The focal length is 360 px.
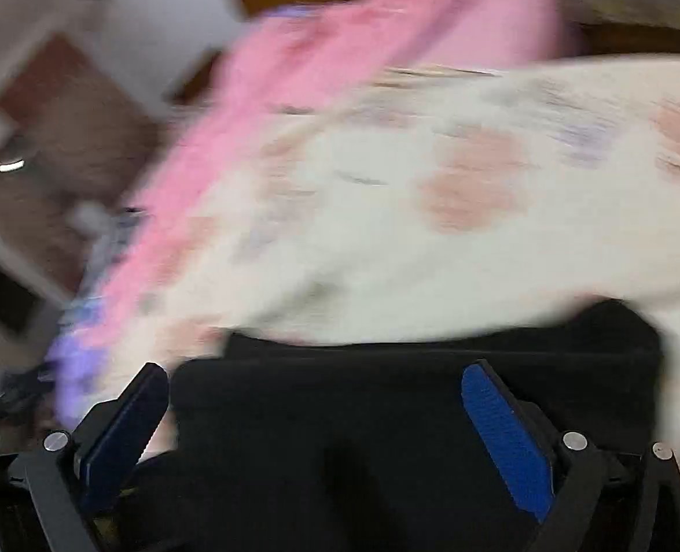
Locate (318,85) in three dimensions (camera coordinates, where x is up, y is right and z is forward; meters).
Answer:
(0.438, -0.044, 0.736)

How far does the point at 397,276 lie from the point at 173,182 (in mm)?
1022

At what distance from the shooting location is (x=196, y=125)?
47.54 inches

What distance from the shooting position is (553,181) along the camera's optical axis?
0.611 feet

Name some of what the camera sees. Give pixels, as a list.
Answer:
- pants [373, 462]

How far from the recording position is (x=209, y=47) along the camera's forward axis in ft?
7.383

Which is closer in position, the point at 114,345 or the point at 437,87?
the point at 437,87

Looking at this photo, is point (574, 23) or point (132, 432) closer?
point (132, 432)

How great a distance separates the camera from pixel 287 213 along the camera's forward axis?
0.378 metres

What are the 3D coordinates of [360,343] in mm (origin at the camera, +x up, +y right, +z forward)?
(-42, 13, 221)

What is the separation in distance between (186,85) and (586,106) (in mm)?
3553

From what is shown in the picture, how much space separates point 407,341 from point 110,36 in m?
4.153

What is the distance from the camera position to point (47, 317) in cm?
317.2

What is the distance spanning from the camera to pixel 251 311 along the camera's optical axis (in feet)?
1.040

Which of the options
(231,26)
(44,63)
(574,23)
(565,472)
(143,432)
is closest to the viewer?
(565,472)

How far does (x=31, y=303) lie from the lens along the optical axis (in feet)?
9.956

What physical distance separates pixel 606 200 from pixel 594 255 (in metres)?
0.038

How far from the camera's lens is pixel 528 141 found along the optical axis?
0.214 m
